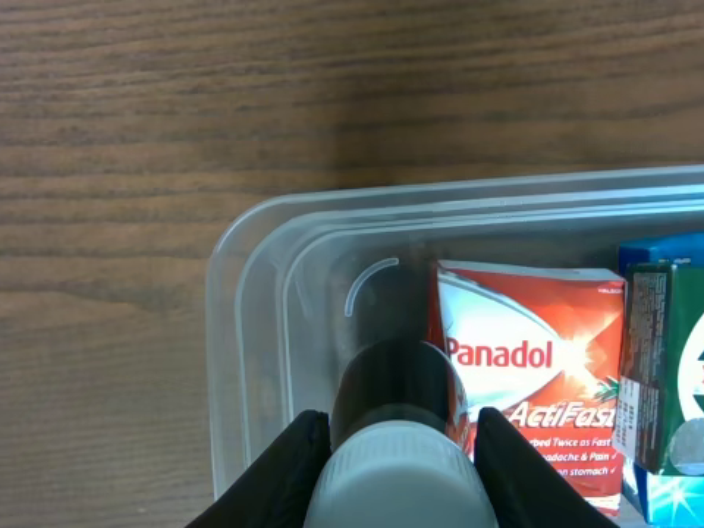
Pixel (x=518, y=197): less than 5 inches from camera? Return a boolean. false
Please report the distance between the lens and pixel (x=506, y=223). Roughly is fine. approximately 8 inches
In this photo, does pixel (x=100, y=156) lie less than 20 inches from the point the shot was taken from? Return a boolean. true
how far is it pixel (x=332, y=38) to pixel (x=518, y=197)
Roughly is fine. approximately 4 inches
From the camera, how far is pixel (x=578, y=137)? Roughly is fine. approximately 7 inches
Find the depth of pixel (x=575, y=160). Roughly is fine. approximately 7 inches
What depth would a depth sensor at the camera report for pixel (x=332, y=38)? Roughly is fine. approximately 8 inches
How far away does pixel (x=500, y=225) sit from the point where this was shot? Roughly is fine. approximately 8 inches
